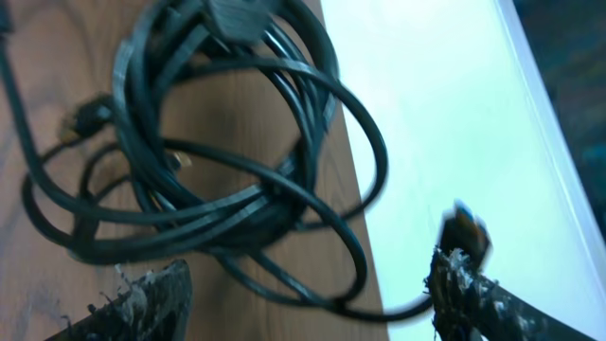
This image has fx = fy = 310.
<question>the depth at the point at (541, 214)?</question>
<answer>50 cm</answer>
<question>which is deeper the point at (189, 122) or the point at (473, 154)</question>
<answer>The point at (473, 154)</answer>
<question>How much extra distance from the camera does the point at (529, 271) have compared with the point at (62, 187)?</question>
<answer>22 cm</answer>
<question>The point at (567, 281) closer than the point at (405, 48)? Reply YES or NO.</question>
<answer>YES</answer>
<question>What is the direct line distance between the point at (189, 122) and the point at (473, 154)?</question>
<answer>50 cm</answer>
